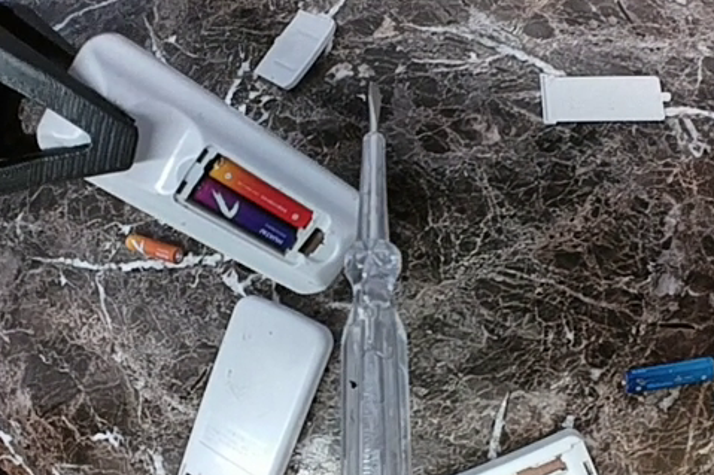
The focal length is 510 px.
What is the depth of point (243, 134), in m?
0.171
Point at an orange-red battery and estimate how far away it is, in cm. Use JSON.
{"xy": [233, 176], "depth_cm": 17.4}
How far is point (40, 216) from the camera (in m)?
0.339
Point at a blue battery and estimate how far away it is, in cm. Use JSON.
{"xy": [690, 373], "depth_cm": 18.7}
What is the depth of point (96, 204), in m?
0.318
